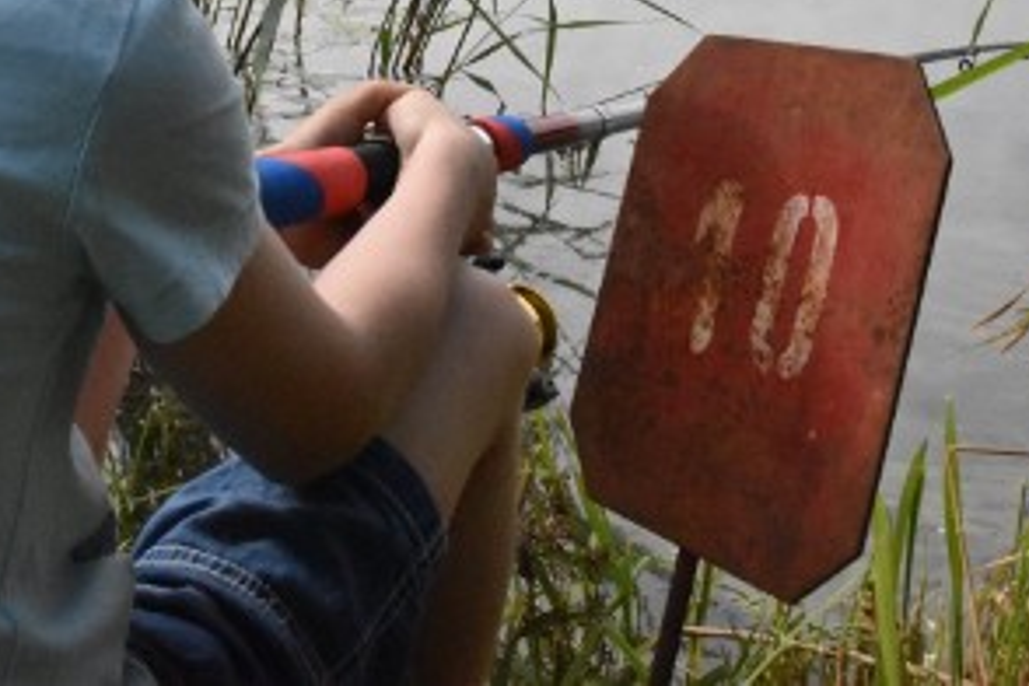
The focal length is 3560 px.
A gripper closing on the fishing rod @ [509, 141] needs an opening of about 0.03m.
